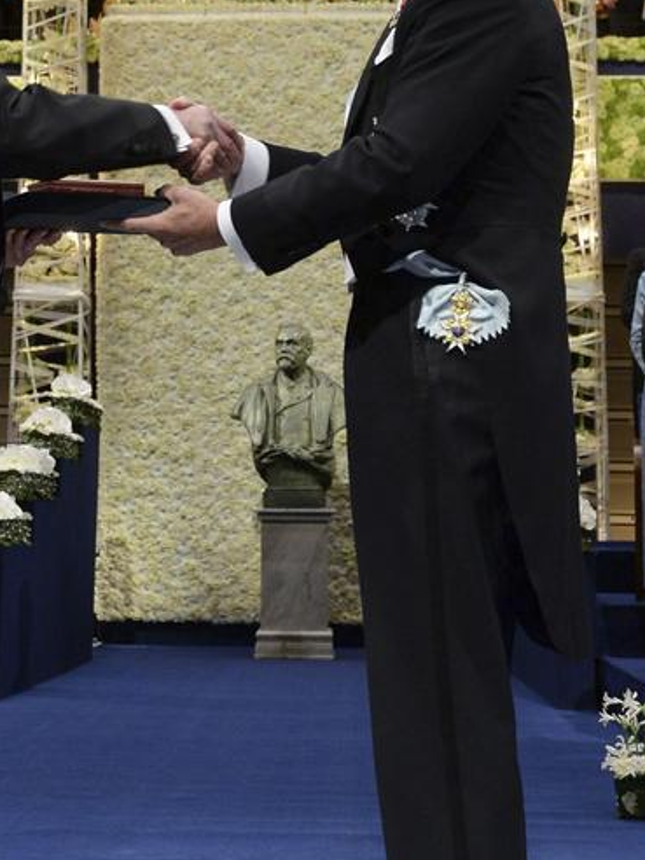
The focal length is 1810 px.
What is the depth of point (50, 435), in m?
8.969
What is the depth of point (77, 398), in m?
9.852
